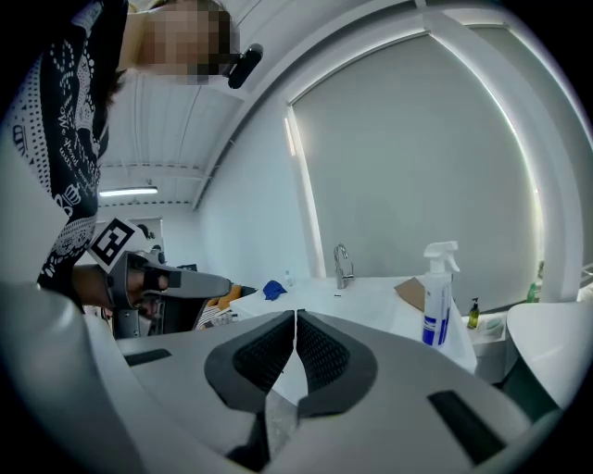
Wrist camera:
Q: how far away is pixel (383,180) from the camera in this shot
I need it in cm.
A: 74.5
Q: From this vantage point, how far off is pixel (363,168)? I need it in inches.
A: 32.0
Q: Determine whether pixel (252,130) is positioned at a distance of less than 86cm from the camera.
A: No.
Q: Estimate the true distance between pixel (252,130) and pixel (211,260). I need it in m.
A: 2.546
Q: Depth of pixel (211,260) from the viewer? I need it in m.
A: 2.698
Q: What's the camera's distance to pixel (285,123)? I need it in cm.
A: 104.2
